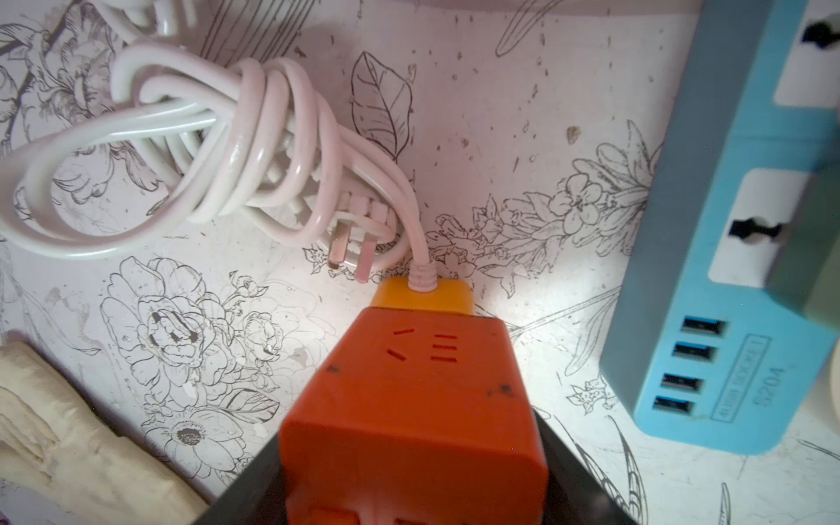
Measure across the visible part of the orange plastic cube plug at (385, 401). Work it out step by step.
Physical size ~ 5.7 cm
Edges: (296, 401), (528, 401)
Size in pixels = 528 - 296 = 232 px
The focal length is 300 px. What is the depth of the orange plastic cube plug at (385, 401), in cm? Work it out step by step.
Distance from the camera = focal length * physical size / size in pixels = 300 * 5.7 / 232 = 7.4 cm
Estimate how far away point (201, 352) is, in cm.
19.7
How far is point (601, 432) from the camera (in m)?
0.153
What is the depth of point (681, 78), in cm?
10.9
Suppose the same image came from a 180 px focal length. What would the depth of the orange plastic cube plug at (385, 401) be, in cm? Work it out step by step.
Distance from the camera = focal length * physical size / size in pixels = 180 * 5.7 / 232 = 4.4 cm
